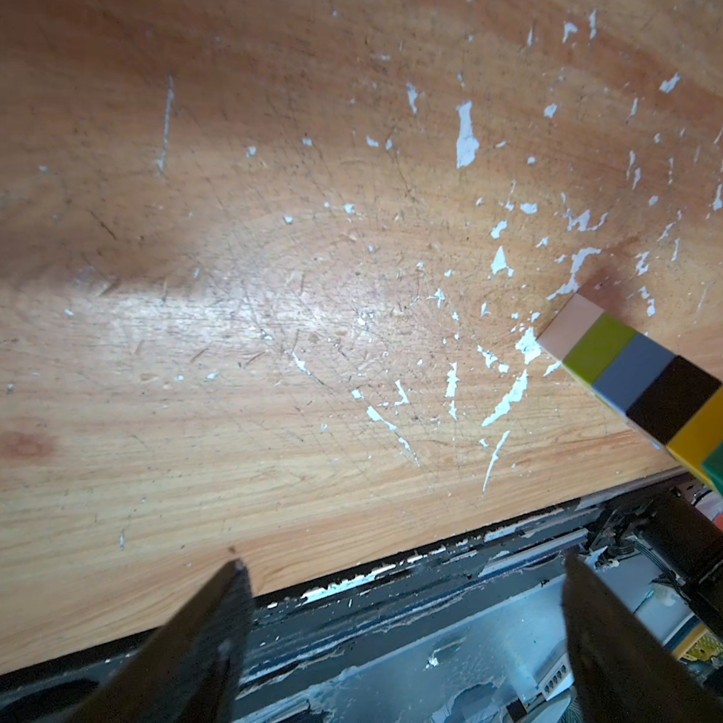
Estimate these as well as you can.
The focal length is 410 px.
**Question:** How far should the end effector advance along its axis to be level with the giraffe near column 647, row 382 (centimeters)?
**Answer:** 8.5

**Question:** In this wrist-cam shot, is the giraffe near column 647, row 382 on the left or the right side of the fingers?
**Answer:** right

